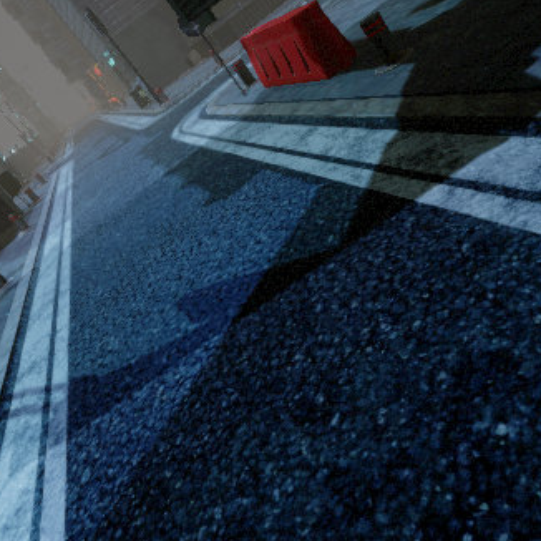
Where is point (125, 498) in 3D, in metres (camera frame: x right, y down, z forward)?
(-0.78, 1.18, 2.94)

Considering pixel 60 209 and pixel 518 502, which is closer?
pixel 518 502

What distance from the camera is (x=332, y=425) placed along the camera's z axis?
7.97 ft

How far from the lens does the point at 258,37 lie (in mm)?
7865

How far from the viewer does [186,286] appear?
4591 mm

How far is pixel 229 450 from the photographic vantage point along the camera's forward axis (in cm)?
272

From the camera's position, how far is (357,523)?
6.64 ft

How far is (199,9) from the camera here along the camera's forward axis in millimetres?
5980

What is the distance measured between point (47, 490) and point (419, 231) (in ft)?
9.20

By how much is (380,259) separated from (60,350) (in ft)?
11.7

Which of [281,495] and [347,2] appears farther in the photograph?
[347,2]

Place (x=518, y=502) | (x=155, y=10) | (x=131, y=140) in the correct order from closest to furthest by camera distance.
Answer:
(x=518, y=502) → (x=131, y=140) → (x=155, y=10)

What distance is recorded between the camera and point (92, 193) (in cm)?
1226

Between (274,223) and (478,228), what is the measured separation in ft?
6.48

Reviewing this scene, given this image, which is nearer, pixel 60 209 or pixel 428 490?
pixel 428 490

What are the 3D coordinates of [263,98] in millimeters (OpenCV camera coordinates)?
(-138, -2838, 8399)

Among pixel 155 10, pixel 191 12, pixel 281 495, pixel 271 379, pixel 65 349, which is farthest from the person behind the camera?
pixel 155 10

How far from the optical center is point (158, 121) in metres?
15.3

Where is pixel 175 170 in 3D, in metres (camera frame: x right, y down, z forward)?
(-1.59, -1.69, 8.56)

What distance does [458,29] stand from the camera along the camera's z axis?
5.17 m

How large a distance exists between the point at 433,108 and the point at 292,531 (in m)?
3.30

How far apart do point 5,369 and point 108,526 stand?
3642mm

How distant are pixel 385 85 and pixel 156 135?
914 centimetres
